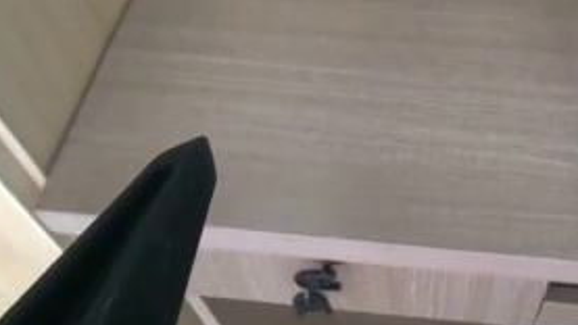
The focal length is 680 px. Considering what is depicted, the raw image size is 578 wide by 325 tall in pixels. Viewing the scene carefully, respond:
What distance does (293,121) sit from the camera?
17.59 inches

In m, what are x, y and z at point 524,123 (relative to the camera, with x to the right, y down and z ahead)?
(0.151, -0.025, 0.425)

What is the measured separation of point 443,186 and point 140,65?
22.3 centimetres

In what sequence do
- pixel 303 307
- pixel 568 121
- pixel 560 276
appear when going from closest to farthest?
pixel 560 276 < pixel 568 121 < pixel 303 307

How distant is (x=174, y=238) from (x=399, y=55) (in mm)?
380

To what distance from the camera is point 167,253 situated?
0.361 ft

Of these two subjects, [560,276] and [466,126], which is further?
[466,126]

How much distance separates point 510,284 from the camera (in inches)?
17.12

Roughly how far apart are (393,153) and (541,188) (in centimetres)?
9.3

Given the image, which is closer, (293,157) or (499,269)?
(499,269)

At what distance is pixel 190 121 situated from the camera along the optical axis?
45.6 centimetres

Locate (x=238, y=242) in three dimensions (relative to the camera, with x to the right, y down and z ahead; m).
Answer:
(-0.028, 0.048, 0.415)

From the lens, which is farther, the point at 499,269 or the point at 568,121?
the point at 568,121

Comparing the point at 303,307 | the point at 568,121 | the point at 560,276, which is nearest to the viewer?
the point at 560,276

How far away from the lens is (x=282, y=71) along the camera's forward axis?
18.59 inches

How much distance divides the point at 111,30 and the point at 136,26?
0.017 metres

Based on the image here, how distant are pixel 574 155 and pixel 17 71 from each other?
0.329 m

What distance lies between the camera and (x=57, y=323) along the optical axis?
93 millimetres

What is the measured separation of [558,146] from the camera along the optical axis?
0.412 meters

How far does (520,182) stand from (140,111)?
245mm

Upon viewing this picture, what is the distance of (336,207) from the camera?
40.6cm

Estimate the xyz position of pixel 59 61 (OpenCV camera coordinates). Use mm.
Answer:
(-138, -61, 456)

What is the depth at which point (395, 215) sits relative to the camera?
0.396 metres
